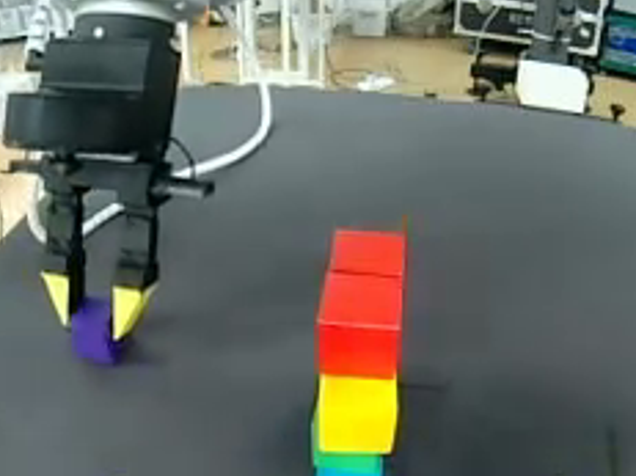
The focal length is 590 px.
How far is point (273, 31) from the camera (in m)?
3.391
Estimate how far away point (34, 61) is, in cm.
29.4
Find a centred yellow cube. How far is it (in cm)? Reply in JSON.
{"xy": [356, 408], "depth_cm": 22.7}
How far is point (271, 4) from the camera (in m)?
3.441
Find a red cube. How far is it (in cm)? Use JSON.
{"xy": [362, 306], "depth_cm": 22.1}
